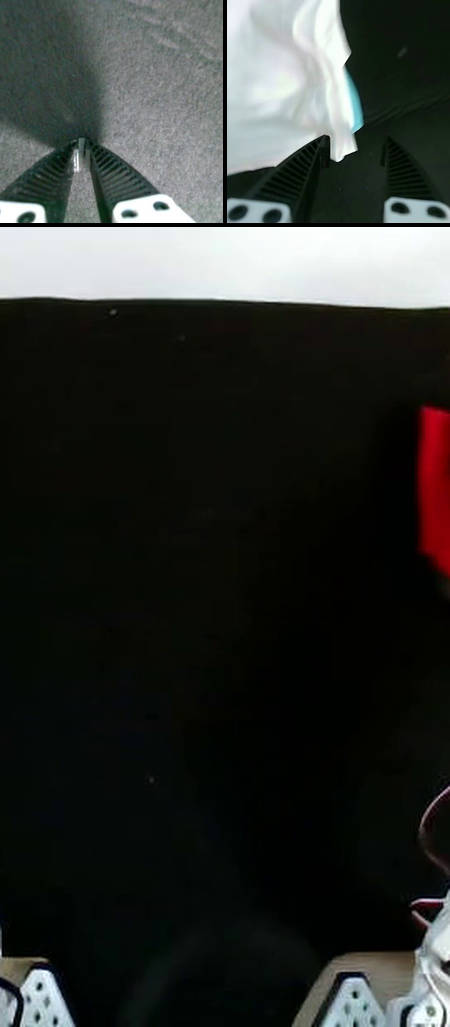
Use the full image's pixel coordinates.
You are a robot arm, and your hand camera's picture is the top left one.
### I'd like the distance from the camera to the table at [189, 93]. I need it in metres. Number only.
0.143

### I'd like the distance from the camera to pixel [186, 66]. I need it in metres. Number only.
0.139

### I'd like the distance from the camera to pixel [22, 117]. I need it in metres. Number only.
0.139

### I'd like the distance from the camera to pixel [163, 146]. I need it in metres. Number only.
0.152

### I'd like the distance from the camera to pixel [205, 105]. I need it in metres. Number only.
0.146

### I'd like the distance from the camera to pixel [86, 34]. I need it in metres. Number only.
0.129

